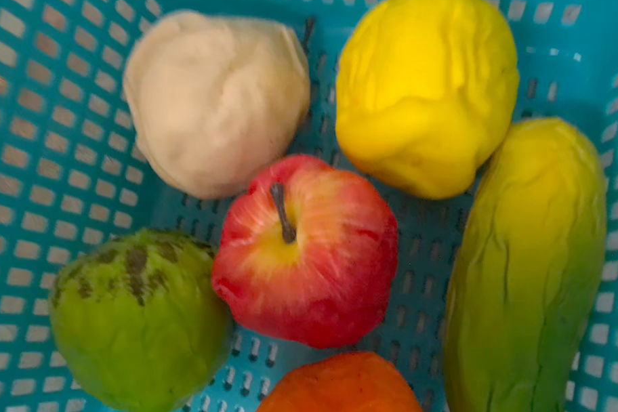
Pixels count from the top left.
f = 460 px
Poking the mottled green fruit near (x=139, y=315) so it drifts toward the red apple: right or left side, as the camera sees it? Left.
If the red apple rolls and bumps the mottled green fruit near (x=139, y=315), does the mottled green fruit near (x=139, y=315) get pushed left or right as the camera sees it? Left.
